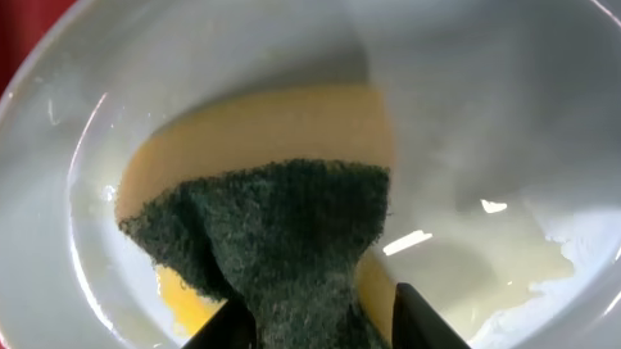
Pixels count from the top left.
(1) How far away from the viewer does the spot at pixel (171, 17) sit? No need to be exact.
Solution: 0.08 metres.
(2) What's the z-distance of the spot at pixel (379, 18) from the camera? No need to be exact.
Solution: 0.09 metres.
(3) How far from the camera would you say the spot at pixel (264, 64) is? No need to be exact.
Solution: 0.09 metres.
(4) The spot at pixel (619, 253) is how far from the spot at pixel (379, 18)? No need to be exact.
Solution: 0.11 metres.
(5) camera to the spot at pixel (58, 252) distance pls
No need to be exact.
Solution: 0.11 metres.
